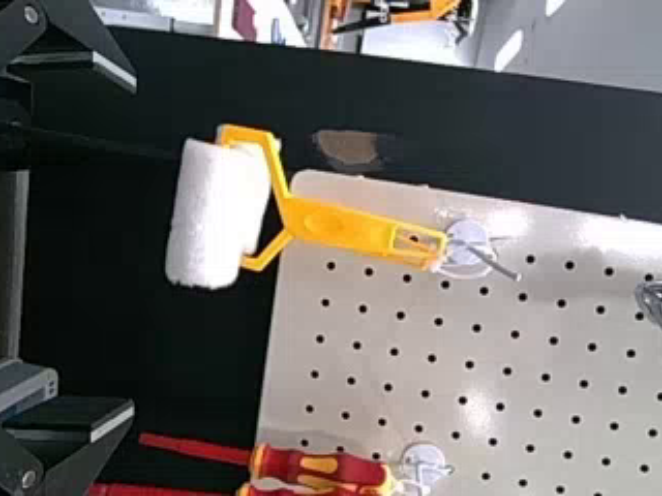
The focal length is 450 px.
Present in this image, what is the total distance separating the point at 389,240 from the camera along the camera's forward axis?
0.25 metres

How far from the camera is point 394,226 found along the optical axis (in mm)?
246

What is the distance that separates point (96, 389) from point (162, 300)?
10.5 cm

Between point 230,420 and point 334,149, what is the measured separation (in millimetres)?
249

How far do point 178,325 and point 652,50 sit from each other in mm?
2182

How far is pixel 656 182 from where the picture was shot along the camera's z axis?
34.7 cm

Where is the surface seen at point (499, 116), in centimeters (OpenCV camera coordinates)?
(13.6, -10.6, 35.6)

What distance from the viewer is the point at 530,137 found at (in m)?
0.35

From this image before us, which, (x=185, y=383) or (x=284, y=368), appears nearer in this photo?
(x=284, y=368)

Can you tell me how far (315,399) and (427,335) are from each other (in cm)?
10.2

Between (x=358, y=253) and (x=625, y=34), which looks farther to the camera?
(x=625, y=34)

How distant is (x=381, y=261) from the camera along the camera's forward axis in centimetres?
33.7

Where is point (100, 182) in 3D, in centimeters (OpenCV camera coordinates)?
(-19.6, -5.6, 38.6)

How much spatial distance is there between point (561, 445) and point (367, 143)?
28.3 cm

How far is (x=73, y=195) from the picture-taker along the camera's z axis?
0.39 metres

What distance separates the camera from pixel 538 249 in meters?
0.33

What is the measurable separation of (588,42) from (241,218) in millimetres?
2111

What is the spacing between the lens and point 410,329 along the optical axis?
340 mm

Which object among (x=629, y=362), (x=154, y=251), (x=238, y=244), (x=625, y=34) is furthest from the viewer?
(x=625, y=34)

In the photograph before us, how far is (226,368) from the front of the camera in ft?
1.27

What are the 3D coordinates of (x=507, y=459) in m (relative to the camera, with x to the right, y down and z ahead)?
(0.138, 0.165, 0.342)

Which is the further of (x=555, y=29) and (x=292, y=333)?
(x=555, y=29)

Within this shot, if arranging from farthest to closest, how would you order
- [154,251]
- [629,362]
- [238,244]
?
[154,251] → [629,362] → [238,244]
